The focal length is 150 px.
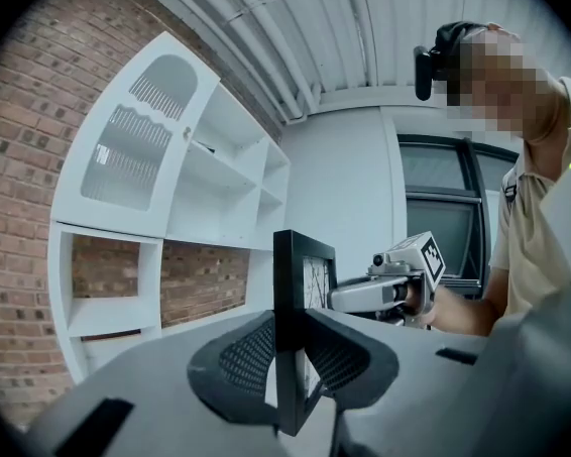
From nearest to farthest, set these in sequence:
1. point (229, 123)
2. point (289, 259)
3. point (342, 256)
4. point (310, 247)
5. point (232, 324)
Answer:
point (232, 324) < point (289, 259) < point (310, 247) < point (229, 123) < point (342, 256)

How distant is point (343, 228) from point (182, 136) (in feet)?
3.717

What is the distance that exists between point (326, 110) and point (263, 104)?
63.8 centimetres

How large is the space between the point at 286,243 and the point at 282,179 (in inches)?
40.38

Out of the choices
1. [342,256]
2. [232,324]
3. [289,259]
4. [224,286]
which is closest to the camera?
[232,324]

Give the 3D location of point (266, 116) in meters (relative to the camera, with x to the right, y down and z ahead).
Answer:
(-0.189, -1.124, 1.339)

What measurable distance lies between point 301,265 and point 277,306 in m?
0.033

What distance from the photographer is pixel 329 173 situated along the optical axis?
4.225ft

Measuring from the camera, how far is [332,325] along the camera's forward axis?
70 mm

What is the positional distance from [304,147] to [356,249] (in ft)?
3.624

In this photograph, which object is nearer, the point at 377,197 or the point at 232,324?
the point at 232,324

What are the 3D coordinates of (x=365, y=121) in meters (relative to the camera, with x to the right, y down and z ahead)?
(0.773, -1.055, 1.220)

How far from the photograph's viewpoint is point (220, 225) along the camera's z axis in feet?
2.758

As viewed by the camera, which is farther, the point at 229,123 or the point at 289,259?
the point at 229,123

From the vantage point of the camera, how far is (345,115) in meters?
1.320

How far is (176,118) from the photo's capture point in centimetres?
35.8

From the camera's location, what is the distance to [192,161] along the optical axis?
21.76 inches

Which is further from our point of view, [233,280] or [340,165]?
[340,165]

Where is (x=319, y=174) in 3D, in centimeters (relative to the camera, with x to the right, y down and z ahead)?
(30.4, -49.6, 132.6)

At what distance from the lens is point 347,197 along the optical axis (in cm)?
118.5

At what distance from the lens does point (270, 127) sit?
4.664 ft

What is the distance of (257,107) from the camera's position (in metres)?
1.206

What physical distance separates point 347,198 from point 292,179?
0.560 m
